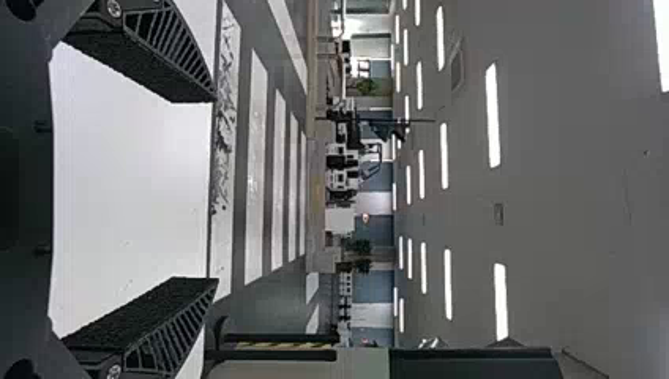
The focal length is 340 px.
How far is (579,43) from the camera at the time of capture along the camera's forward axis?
2595 mm

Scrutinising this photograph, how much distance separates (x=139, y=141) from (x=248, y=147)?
2835 mm

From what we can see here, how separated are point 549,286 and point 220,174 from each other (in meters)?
2.914

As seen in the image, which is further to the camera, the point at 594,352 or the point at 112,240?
the point at 594,352

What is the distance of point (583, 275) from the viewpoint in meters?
2.523

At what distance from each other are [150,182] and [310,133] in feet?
20.653

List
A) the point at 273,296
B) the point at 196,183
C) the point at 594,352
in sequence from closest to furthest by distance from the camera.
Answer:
the point at 196,183 < the point at 594,352 < the point at 273,296

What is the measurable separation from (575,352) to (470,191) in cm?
275.7

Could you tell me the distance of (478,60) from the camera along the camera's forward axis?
4.781 metres

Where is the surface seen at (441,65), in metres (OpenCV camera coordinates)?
(1.991, -2.413, 6.730)

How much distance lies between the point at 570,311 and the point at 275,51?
400.4 centimetres

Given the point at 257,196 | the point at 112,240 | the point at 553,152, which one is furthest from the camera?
the point at 257,196

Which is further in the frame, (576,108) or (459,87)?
(459,87)

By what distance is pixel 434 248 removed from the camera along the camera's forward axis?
7419 mm

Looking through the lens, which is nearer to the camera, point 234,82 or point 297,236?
point 234,82

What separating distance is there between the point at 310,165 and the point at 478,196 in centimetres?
344.5

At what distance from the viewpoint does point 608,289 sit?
2268 mm

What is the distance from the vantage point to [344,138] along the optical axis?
9433 millimetres

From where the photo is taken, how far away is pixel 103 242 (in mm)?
388

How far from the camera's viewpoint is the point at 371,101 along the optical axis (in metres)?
11.503

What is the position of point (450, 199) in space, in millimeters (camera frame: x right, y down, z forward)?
(2002, 214, 6204)

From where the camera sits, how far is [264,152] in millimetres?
3739

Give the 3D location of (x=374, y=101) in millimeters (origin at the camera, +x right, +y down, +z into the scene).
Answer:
(1165, -2882, 11473)
